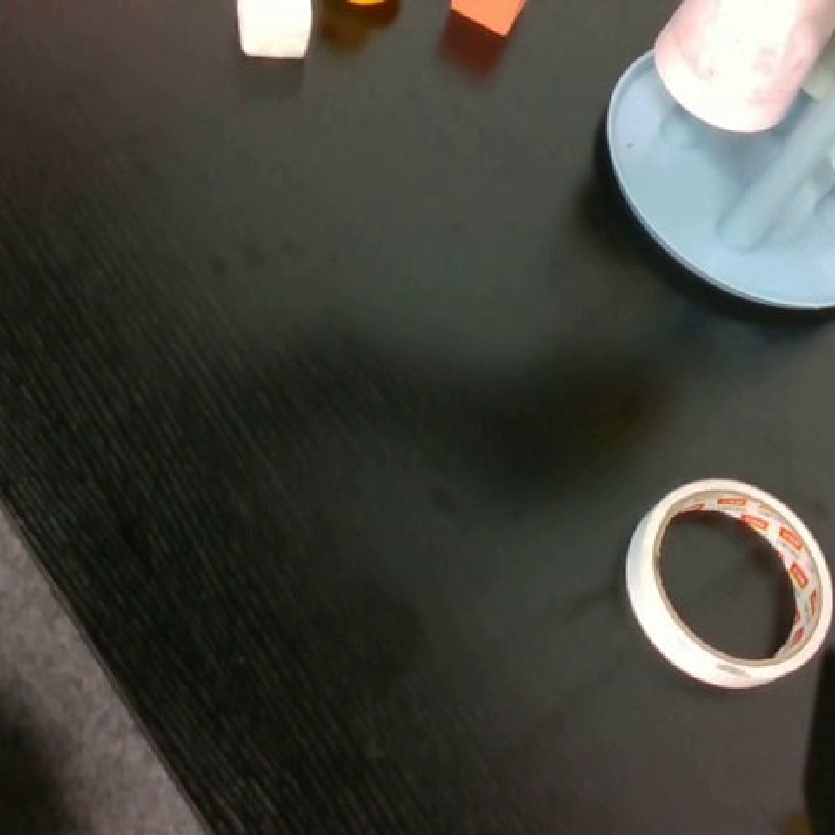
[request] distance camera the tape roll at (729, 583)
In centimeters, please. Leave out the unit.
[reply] 47.9
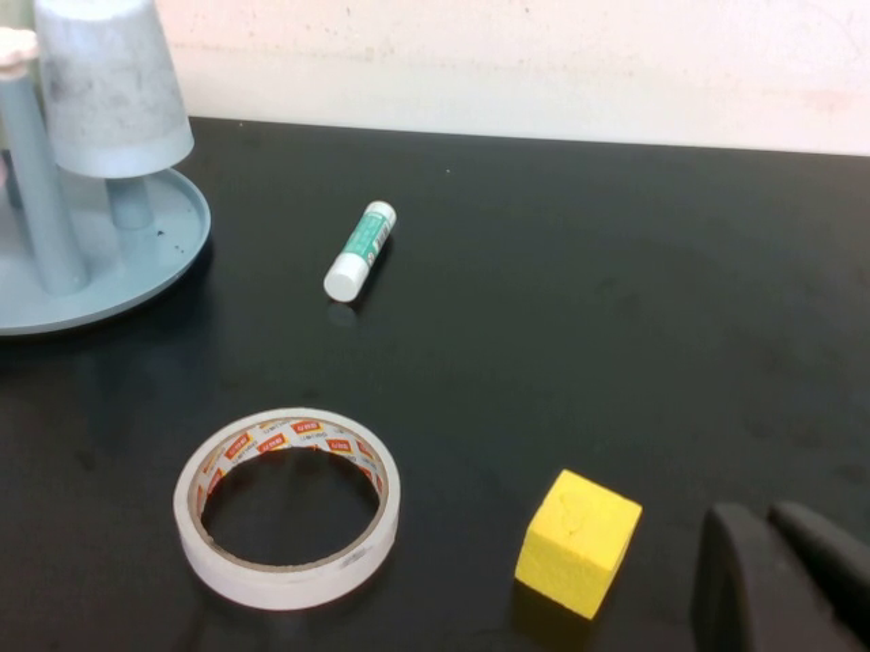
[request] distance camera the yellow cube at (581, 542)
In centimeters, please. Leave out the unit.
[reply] 31.3
